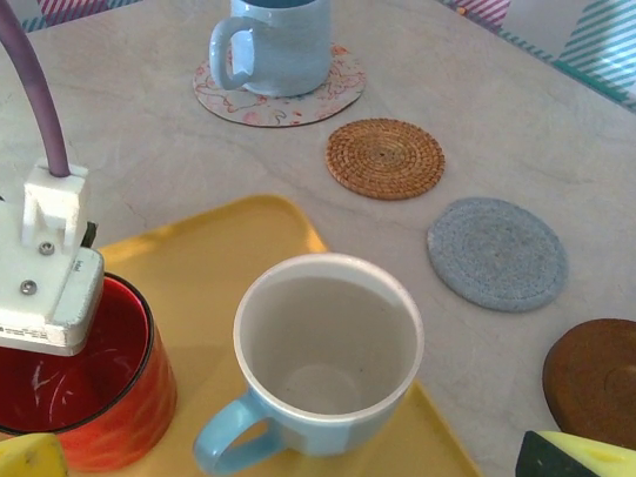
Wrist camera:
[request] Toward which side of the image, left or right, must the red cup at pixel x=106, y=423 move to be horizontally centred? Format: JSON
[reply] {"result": "right"}
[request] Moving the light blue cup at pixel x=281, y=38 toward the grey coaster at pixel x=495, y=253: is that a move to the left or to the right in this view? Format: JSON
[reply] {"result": "right"}
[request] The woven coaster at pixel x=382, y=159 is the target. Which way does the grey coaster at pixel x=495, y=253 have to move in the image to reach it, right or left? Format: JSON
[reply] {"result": "left"}
